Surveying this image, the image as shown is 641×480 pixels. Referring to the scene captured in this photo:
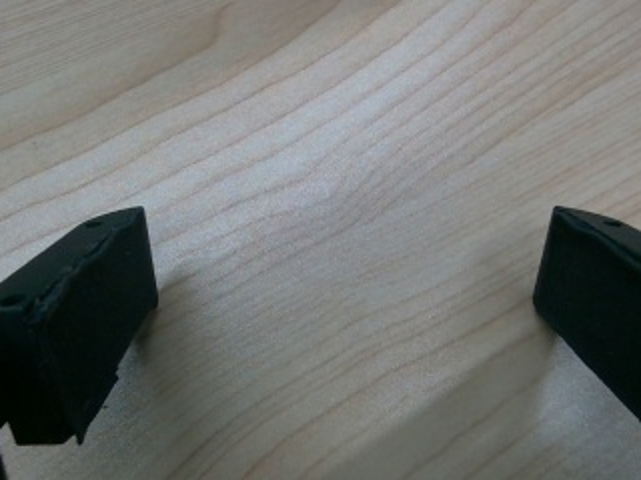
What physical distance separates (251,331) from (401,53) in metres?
0.091

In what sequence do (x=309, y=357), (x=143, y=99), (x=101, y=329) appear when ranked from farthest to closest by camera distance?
(x=143, y=99), (x=309, y=357), (x=101, y=329)

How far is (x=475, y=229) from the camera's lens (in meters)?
0.106

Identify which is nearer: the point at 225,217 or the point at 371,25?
the point at 225,217

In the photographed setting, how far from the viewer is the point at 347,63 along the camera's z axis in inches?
4.98

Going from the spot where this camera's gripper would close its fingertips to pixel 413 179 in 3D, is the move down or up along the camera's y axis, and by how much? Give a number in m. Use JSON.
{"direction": "up", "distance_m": 0.018}

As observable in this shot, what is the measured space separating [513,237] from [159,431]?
91 mm

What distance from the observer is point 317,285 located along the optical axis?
0.328ft

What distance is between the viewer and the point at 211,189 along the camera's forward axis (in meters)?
0.109

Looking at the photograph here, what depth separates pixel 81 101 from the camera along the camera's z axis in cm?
11.9

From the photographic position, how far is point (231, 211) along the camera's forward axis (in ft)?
0.351

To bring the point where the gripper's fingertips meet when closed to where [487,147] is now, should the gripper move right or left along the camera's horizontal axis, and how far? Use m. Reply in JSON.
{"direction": "right", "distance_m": 0.036}

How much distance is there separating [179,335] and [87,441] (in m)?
0.027

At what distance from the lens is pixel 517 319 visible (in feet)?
0.320

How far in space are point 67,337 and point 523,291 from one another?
92 millimetres

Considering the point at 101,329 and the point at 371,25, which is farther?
the point at 371,25

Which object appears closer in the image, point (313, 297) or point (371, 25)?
point (313, 297)

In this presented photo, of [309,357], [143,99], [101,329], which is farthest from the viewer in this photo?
[143,99]

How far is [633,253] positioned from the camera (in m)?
0.069

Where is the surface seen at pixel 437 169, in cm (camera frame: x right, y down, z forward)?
(3.0, -1.8, 11.3)

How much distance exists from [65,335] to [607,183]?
125 millimetres

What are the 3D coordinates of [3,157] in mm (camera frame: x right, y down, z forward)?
(-83, -22, 112)

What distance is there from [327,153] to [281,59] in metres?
0.035

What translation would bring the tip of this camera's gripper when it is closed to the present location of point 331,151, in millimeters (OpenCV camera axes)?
(-6, -25, 3)

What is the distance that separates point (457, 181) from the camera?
11.1cm

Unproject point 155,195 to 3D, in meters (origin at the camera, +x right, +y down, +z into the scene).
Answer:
(-0.041, -0.011, 0.108)

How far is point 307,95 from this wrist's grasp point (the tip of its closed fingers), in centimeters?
4.6
